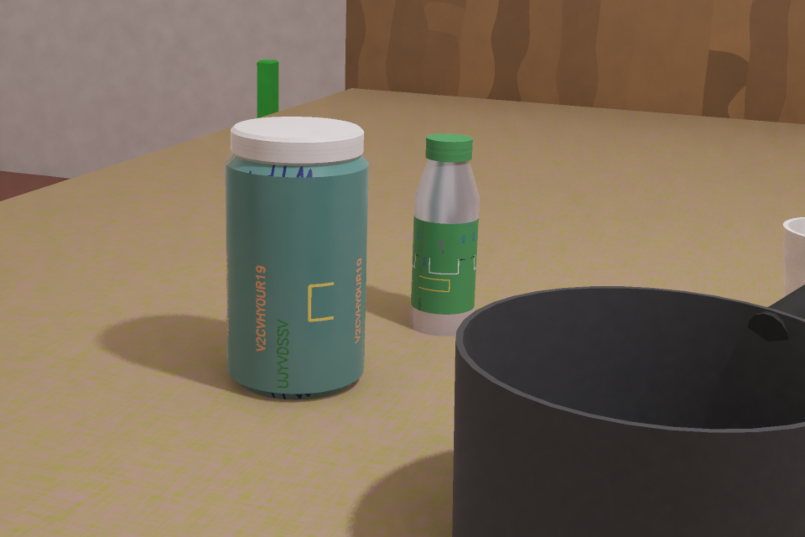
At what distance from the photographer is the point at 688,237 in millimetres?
1046

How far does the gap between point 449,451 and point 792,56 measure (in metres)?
1.233

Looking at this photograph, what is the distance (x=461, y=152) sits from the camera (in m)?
0.754

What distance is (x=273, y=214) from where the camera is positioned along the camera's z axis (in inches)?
25.00

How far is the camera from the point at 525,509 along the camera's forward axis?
1.470 feet

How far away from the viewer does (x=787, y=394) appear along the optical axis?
1.779ft

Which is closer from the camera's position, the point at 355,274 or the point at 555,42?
the point at 355,274

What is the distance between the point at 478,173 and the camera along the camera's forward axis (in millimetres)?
1285

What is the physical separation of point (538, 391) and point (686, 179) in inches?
30.37

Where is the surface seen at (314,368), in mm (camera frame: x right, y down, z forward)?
(-49, 56, 661)

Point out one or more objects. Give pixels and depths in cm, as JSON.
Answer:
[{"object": "bottle", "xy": [444, 237], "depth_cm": 76.1}]

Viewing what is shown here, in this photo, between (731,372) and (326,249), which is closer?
(731,372)

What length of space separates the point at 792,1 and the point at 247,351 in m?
1.230

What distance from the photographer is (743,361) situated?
1.832ft

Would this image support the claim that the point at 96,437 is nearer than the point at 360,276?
Yes

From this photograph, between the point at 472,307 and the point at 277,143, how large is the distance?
0.216m

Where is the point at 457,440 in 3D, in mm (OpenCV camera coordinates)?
(23, 71, 492)

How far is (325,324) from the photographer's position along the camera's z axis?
657 millimetres
